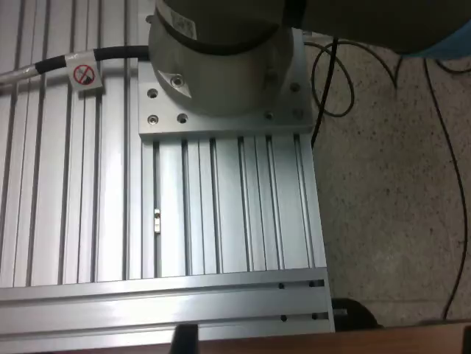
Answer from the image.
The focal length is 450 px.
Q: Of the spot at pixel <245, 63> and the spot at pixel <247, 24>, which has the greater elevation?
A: the spot at pixel <247, 24>
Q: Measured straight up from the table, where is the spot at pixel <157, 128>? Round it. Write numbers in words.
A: two centimetres
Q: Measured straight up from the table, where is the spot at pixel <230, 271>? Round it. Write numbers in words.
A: zero centimetres
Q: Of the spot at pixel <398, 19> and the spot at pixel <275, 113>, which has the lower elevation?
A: the spot at pixel <275, 113>
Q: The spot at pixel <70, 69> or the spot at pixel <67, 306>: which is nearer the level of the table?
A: the spot at pixel <67, 306>
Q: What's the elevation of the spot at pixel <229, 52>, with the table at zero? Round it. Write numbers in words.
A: eleven centimetres
